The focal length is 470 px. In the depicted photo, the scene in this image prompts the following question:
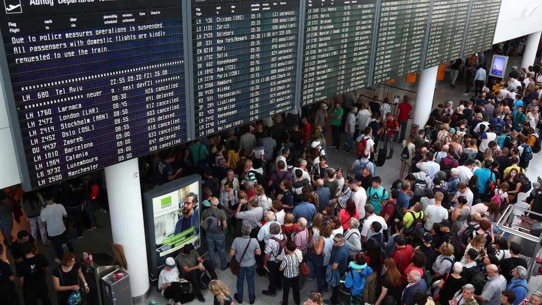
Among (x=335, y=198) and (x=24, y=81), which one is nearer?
(x=24, y=81)

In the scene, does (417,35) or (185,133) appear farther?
(417,35)

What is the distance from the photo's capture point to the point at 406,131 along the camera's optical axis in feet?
48.9

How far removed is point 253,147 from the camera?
10625 mm

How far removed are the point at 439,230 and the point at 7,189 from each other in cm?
793

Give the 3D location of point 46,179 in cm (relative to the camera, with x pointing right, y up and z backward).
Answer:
(-240, -28, -504)

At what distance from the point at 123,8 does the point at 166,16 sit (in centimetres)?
60

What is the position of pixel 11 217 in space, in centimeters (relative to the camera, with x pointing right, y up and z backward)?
(-467, -116, -851)

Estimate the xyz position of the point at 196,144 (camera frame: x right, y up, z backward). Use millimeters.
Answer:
(-1626, 178, -10336)

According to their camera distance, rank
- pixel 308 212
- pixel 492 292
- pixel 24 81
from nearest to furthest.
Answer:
pixel 24 81 < pixel 492 292 < pixel 308 212

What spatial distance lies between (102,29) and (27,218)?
513 cm

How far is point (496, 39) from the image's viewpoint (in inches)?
581

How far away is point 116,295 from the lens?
270 inches

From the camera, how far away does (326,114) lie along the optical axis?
47.8ft

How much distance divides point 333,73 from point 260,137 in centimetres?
285

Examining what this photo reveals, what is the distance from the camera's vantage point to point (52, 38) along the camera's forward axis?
183 inches

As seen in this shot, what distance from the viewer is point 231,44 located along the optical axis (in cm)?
649

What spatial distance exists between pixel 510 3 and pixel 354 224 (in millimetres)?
11023

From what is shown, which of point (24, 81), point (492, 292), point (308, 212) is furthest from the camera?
point (308, 212)

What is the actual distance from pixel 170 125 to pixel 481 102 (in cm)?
1038

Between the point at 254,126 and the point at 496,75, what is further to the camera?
the point at 496,75

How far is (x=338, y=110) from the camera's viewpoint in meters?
12.7

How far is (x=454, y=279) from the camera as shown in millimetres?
6551
